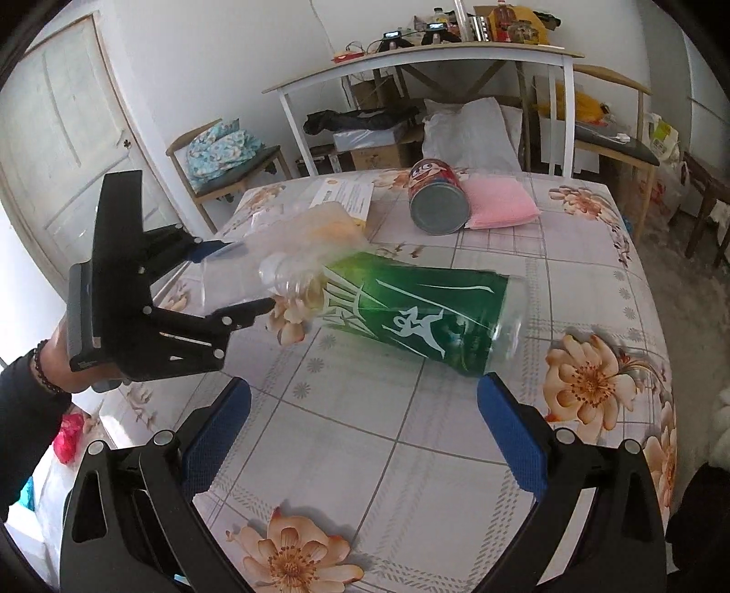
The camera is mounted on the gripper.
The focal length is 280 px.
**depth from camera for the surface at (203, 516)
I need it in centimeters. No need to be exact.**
15

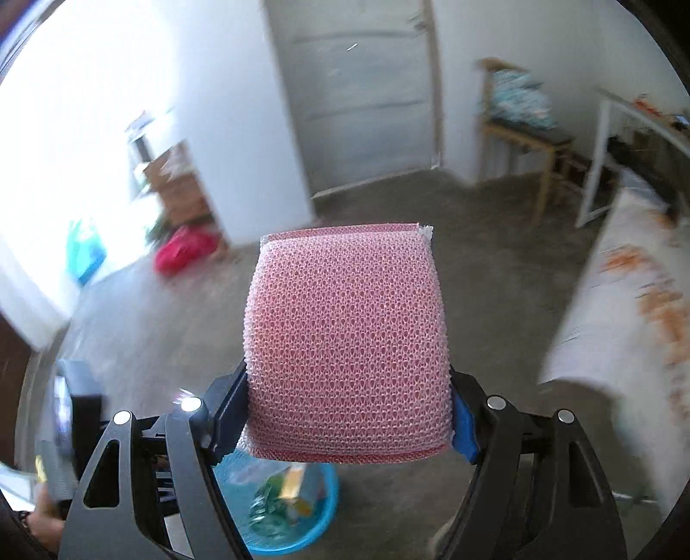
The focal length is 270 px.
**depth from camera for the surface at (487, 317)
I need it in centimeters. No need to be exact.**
66

